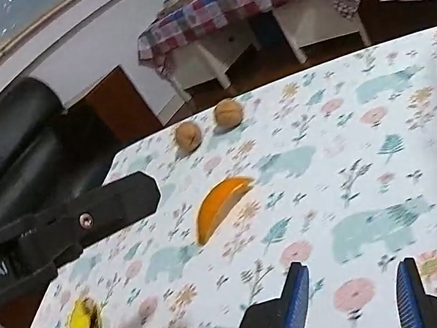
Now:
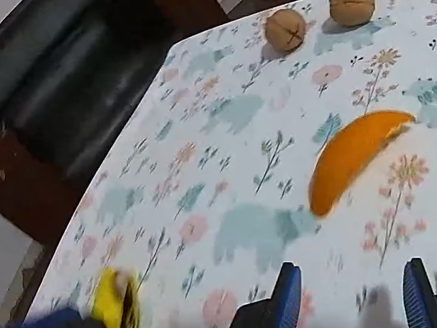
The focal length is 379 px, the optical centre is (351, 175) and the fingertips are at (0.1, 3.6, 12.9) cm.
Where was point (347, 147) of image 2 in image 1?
[210, 201]
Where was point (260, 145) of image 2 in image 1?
[172, 213]
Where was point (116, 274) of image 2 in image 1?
[85, 300]
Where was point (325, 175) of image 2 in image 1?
[201, 220]
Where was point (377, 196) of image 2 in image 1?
[232, 227]
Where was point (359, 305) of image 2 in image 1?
[218, 285]
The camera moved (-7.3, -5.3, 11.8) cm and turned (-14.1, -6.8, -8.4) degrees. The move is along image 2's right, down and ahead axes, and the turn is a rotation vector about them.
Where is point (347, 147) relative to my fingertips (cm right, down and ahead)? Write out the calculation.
Same point in image 1: (210, 201)
Lens distortion: too large to triangulate
Depth by eye ≈ 18.0 cm
Right of the camera = (x − centre x) × depth ÷ focal length = (347 − 351) × 18.0 ÷ 379 = -0.2 cm
Down from the camera = (y − centre y) × depth ÷ focal length = (147 − 175) × 18.0 ÷ 379 = -1.3 cm
From the fingertips = (right, down, depth) − fingertips = (-0.2, -1.3, 18.0) − (0.1, 3.6, 12.9) = (-0.3, -4.9, 5.1) cm
Is that point where the fingertips would close? no
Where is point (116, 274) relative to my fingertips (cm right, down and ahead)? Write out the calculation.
Same point in image 1: (85, 300)
Lens distortion: too large to triangulate
Depth by eye ≈ 19.6 cm
Right of the camera ≈ -14.6 cm
Down from the camera ≈ 6.1 cm
From the fingertips = (right, down, depth) − fingertips = (-14.6, 6.1, 19.6) − (0.1, 3.6, 12.9) = (-14.7, 2.5, 6.7) cm
Is that point where the fingertips would close? no
